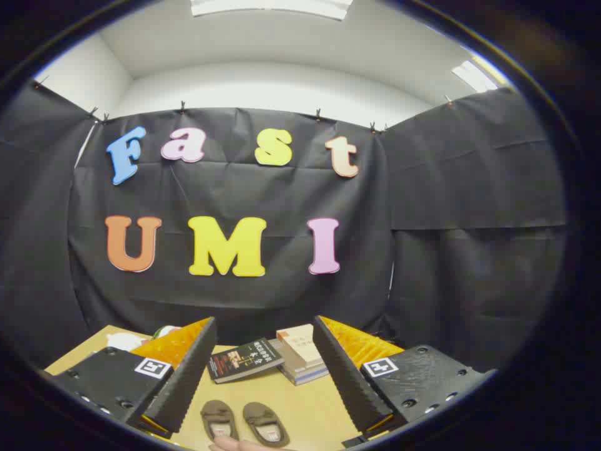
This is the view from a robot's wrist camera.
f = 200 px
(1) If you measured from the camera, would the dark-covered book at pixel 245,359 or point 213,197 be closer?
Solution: The dark-covered book at pixel 245,359 sits closer.
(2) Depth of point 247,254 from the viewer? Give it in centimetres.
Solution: I'd say 88.8 cm.
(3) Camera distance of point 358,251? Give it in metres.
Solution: Point 358,251 sits about 1.033 m away.
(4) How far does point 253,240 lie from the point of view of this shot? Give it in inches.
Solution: 35.7 in, roughly.
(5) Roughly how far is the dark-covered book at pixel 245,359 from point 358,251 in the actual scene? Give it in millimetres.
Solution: Estimated: 793 mm.
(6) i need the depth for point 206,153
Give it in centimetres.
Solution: Point 206,153 sits about 89.8 cm away.
